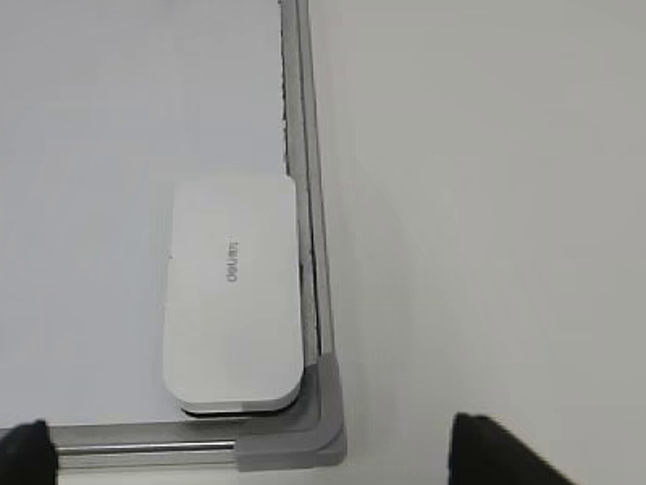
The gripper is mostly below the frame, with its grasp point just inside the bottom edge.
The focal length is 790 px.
Distance, please: fingertips to the eraser at pixel 231,291.
The eraser at pixel 231,291 lies roughly 26.8 cm from the fingertips.

